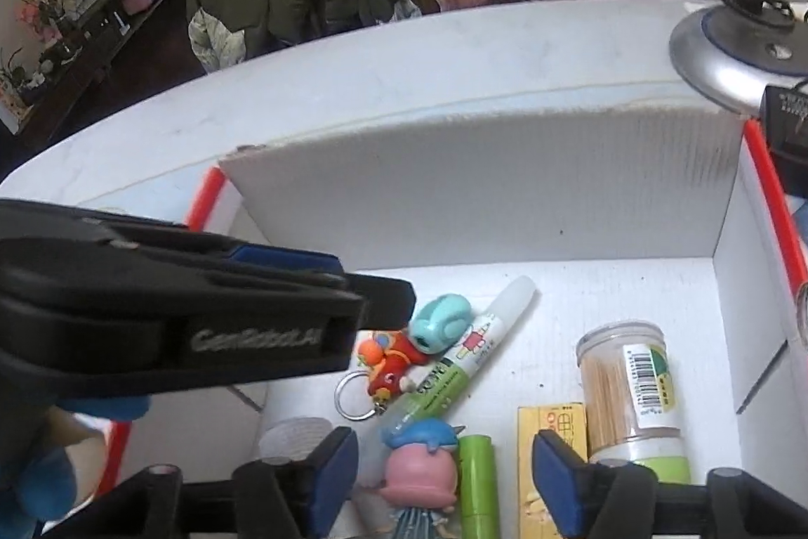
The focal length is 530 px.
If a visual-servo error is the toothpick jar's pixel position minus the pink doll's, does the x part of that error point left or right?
Right
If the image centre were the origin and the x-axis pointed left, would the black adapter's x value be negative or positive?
Negative
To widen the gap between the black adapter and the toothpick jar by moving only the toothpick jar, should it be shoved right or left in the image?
Left
